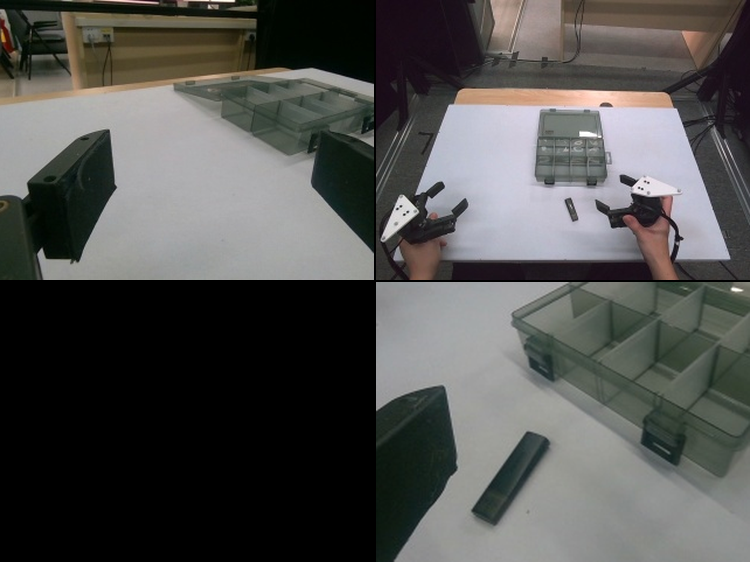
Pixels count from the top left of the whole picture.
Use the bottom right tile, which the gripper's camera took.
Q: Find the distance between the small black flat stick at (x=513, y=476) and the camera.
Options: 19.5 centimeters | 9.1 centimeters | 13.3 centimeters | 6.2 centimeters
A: 19.5 centimeters
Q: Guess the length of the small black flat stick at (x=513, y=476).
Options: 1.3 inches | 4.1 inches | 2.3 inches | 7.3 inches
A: 2.3 inches
